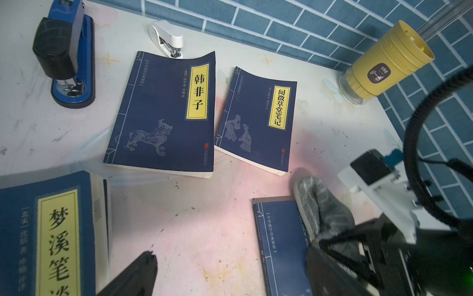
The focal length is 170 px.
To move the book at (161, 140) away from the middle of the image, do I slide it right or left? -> Left.
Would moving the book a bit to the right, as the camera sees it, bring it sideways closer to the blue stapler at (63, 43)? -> No.
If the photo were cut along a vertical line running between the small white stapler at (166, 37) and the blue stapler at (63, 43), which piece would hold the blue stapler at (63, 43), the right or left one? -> Left.
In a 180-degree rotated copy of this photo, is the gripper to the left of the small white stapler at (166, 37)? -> Yes.
